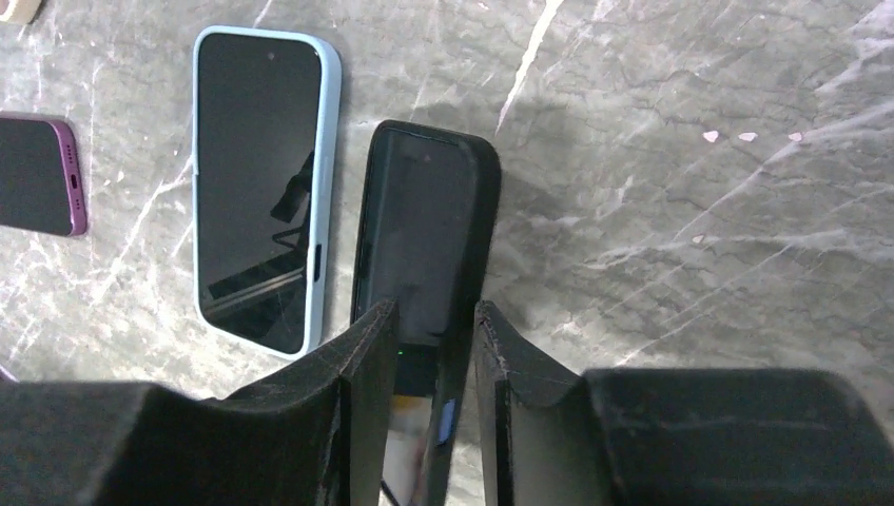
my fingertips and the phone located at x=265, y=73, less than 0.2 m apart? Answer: Yes.
